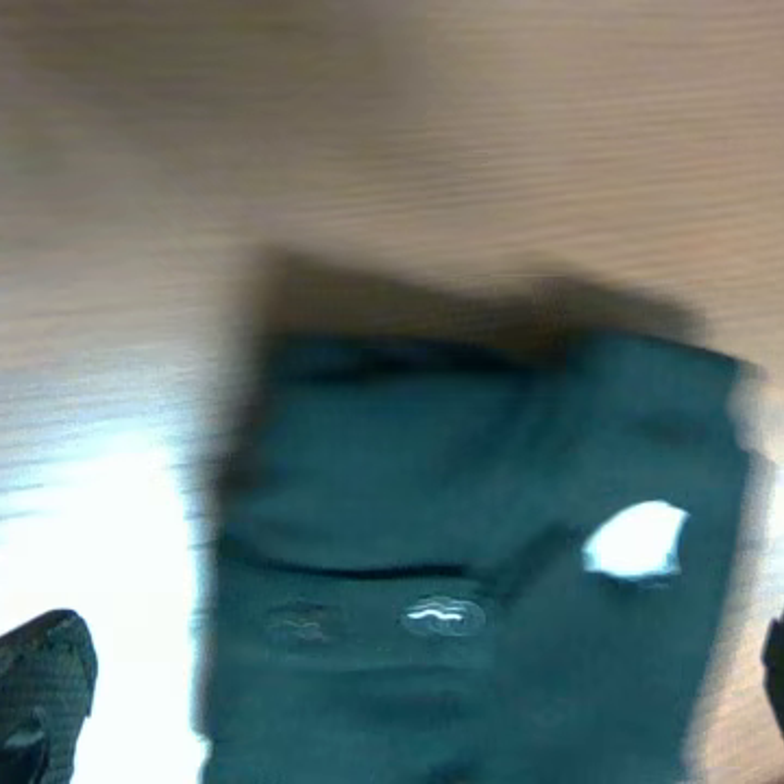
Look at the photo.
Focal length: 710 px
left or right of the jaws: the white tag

Hmm, right.

